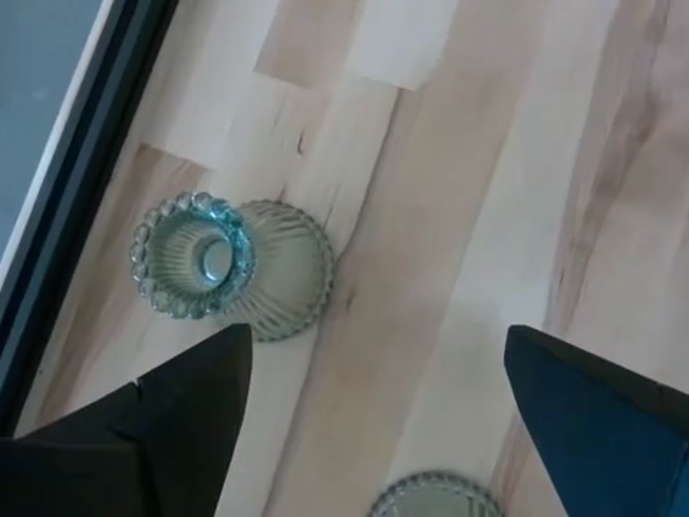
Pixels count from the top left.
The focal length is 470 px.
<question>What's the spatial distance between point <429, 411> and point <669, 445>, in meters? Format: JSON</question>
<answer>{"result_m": 0.166}</answer>
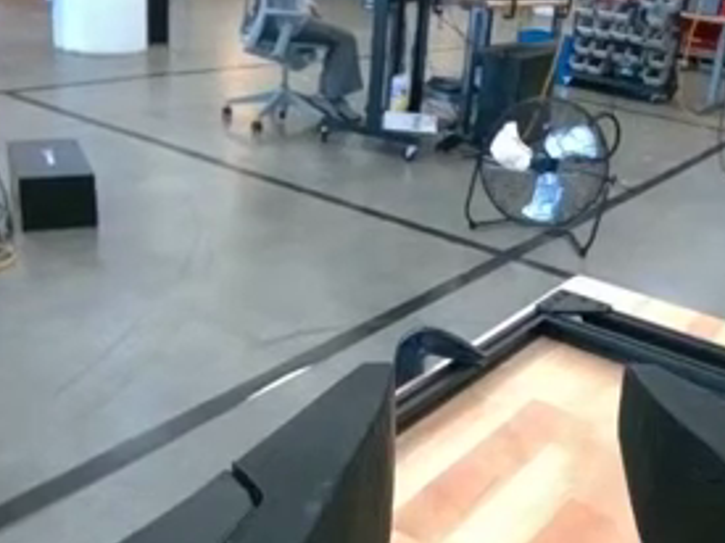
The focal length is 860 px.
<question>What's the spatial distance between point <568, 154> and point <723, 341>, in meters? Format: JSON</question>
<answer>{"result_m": 3.428}</answer>
